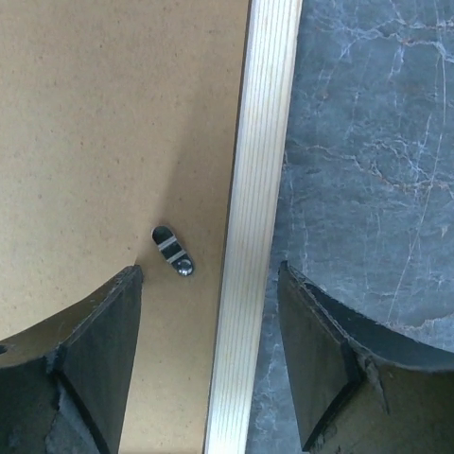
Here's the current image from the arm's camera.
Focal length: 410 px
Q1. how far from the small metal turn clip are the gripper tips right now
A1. 2.4 centimeters

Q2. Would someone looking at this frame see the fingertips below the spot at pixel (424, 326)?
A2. no

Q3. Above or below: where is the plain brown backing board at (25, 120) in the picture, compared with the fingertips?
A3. above

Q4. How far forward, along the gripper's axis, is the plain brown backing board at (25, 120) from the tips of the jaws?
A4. 4.3 centimeters

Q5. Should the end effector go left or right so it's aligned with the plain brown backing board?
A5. left

